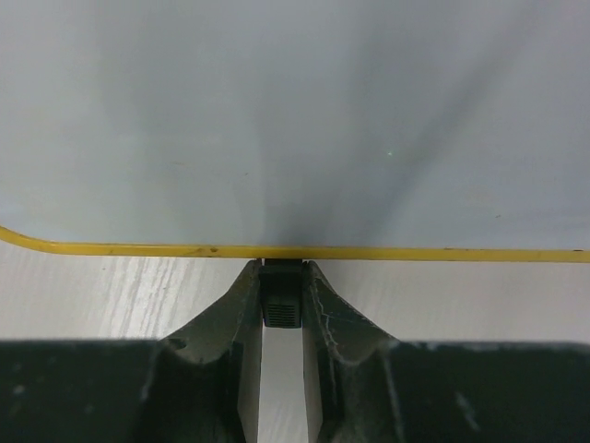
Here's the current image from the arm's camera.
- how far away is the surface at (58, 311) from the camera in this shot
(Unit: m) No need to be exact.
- 0.16 meters.
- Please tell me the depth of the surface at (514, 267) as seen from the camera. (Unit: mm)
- Estimated at 161 millimeters.
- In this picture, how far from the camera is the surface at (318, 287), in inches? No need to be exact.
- Estimated at 4 inches.
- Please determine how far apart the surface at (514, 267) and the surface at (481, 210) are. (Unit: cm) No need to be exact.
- About 6 centimeters, straight-line.
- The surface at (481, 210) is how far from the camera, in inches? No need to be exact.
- I'd estimate 5 inches.
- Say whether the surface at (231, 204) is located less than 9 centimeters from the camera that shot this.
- No.
